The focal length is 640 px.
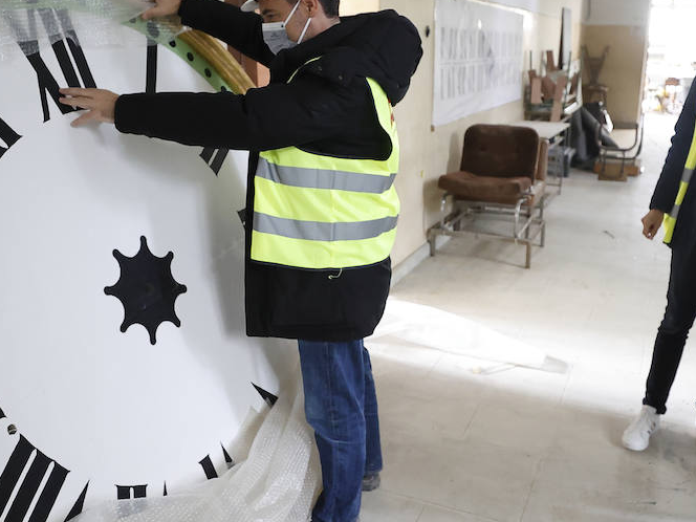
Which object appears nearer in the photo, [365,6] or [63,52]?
[63,52]

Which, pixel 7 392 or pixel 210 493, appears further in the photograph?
pixel 210 493

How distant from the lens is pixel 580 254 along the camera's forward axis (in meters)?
4.30

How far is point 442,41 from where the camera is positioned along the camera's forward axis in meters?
4.00

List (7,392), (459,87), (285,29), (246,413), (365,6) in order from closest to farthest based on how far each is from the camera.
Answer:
1. (7,392)
2. (285,29)
3. (246,413)
4. (365,6)
5. (459,87)

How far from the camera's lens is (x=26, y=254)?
1301 millimetres

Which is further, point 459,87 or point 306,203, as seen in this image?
point 459,87

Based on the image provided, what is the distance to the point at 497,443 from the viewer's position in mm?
2203

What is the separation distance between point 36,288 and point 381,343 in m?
1.87

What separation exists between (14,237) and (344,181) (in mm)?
661

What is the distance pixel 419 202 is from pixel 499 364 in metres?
1.54

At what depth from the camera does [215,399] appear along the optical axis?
1727 millimetres

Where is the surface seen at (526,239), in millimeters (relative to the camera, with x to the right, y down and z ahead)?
(1141, -139, 3975)

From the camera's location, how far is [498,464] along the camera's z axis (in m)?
2.09

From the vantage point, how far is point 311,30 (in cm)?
151

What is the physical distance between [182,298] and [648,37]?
9663 mm

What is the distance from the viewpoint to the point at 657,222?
2.05 metres

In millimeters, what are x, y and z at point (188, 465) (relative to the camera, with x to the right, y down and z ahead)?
(-389, 504, 1637)

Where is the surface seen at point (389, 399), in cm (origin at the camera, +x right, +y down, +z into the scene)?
(17, 54, 250)

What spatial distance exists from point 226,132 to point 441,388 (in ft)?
5.34

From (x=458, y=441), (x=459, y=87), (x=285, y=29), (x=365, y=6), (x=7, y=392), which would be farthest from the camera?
(x=459, y=87)

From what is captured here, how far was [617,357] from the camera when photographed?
2.82 meters

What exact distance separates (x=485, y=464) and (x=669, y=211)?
1.02m
